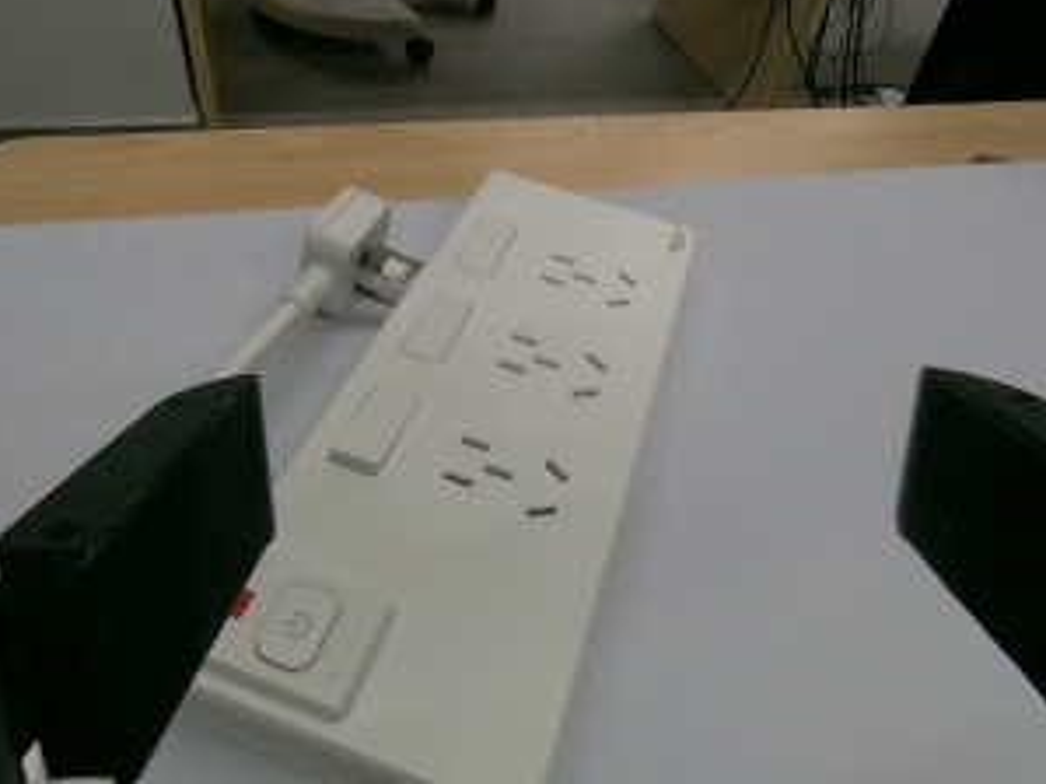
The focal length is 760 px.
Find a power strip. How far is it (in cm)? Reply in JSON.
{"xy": [393, 663], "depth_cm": 16.6}
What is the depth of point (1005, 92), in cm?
126.8
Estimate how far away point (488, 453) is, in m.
0.21
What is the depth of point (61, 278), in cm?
26.5
